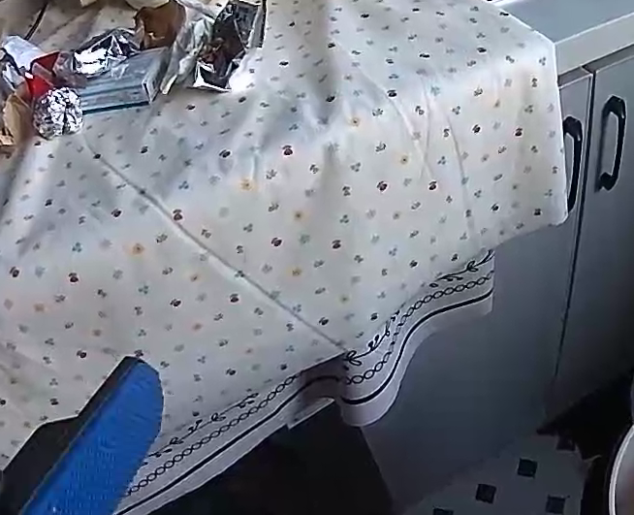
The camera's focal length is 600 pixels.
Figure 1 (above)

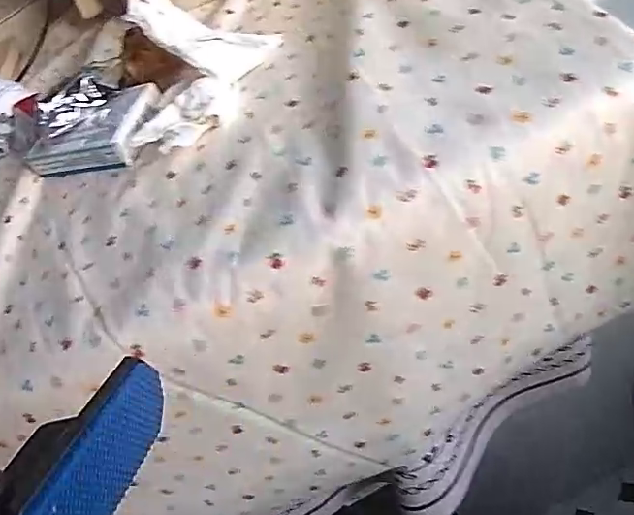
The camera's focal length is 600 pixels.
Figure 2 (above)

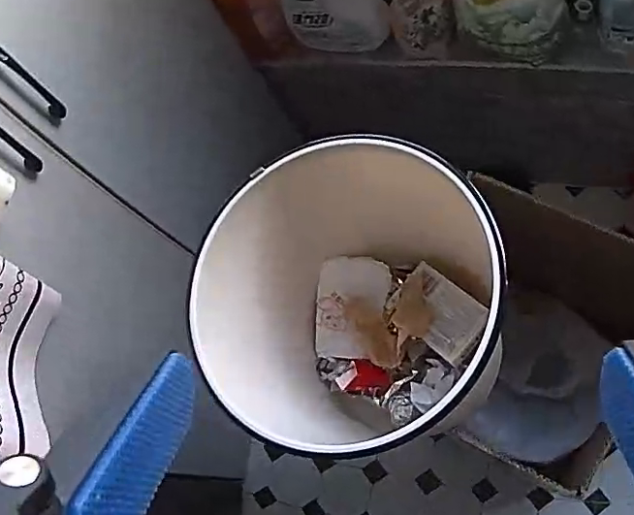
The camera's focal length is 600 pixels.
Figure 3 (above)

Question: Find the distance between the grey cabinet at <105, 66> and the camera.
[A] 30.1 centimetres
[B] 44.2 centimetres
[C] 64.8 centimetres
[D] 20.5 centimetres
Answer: C

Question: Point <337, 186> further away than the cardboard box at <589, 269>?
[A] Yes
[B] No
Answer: B

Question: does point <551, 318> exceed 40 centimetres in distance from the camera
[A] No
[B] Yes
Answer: B

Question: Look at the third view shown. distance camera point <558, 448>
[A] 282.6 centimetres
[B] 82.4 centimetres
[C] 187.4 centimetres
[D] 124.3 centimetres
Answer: B

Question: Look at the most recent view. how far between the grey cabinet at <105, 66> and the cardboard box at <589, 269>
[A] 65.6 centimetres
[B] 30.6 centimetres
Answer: A

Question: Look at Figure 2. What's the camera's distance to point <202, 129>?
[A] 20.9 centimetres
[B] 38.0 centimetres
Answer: B

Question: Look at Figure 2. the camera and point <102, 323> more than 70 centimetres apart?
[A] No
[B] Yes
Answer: A

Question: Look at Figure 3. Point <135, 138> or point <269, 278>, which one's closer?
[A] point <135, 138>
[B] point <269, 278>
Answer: B

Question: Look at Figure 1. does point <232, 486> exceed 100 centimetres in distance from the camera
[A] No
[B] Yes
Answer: A

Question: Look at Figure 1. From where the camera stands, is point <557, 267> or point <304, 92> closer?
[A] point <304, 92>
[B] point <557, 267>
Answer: A

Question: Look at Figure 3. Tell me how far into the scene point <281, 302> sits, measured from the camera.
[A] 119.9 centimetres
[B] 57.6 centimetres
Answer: B

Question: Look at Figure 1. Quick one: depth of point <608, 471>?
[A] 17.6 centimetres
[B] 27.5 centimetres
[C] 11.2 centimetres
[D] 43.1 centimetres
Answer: D

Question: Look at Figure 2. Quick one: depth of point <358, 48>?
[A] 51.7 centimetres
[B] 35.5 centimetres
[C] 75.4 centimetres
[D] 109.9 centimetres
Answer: B

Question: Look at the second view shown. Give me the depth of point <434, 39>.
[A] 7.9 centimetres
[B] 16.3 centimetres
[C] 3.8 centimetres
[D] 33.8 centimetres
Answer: D

